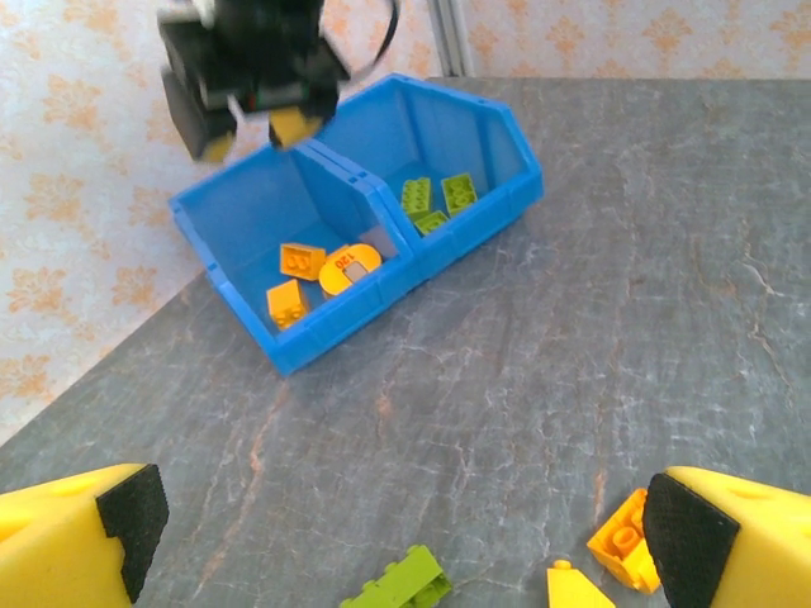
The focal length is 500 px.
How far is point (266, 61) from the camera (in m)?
0.29
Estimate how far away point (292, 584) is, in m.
0.33
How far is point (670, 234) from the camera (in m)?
0.44
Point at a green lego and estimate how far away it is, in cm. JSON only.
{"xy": [415, 582], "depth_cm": 27.6}
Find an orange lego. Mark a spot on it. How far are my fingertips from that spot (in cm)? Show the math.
Where the fingertips would meet: at (405, 489), depth ≈ 9.4 cm
Orange lego: at (288, 304), depth ≈ 47.1 cm
Ahead = object depth − fingertip depth = 47.1 − 9.4 = 37.7 cm
Right of the fingertips ≈ -10.6 cm
Down from the fingertips ≈ -3.5 cm
Distance = √(ahead² + right² + down²) = √(37.7² + (-10.6)² + (-3.5)²) = 39.3 cm
